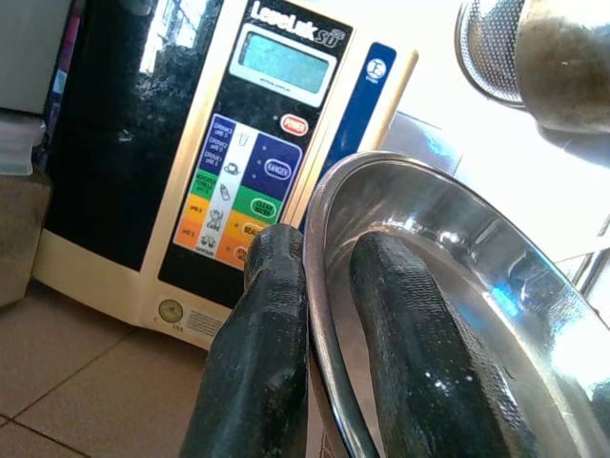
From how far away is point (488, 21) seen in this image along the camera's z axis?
0.383 m

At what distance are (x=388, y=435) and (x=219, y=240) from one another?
0.786ft

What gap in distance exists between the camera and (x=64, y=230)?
0.293 m

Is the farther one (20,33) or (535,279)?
(20,33)

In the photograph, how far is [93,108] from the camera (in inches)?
10.93

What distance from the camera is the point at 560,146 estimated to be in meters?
0.423

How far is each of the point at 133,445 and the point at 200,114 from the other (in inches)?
8.63

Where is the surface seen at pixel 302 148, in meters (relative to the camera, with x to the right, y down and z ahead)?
(-0.004, -0.058, 0.275)

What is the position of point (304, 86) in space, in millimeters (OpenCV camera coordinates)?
(-3, -100, 267)

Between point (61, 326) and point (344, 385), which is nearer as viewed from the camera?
point (344, 385)

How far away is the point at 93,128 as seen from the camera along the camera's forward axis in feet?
0.917

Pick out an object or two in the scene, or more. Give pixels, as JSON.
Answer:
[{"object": "bowl", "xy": [449, 287]}]

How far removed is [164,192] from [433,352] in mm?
261

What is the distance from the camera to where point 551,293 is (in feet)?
0.638

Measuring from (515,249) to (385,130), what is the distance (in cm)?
12.4

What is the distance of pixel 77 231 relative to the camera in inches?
11.49

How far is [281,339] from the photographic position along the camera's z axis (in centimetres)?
6.1

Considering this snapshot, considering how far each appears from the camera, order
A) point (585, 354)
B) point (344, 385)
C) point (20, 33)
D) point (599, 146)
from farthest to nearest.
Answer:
point (599, 146)
point (20, 33)
point (585, 354)
point (344, 385)
